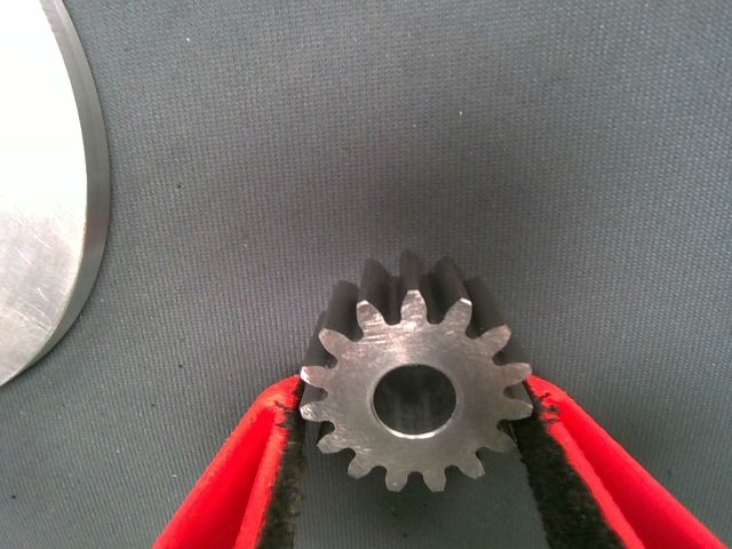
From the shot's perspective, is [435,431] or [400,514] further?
[400,514]

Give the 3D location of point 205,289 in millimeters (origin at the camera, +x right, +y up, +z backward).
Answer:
(-37, -2, -99)

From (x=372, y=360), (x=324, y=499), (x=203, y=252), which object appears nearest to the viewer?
(x=372, y=360)

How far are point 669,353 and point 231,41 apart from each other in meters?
0.12

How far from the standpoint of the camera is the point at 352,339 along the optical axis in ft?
0.25

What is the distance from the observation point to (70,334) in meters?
0.10

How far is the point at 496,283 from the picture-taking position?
0.10 metres

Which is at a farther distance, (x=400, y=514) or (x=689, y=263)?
(x=400, y=514)

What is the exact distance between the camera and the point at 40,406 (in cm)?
11.2

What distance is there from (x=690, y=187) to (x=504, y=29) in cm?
5.0

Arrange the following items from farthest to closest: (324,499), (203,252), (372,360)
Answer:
1. (324,499)
2. (203,252)
3. (372,360)

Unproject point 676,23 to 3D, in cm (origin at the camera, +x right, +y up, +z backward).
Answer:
(5.7, 4.8, -8.0)

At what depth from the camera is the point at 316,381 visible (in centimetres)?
7.8

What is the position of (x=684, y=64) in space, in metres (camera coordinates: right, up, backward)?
(0.060, 0.041, -0.082)

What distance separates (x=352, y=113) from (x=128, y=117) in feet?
0.15

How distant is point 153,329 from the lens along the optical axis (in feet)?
0.34

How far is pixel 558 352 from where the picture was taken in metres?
0.10

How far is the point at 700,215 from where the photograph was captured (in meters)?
0.09

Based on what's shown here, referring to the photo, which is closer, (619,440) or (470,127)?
(470,127)

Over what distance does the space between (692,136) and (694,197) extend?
12mm

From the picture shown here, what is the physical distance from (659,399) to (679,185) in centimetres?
5.1

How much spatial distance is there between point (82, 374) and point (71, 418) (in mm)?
15

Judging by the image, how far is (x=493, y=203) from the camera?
91mm
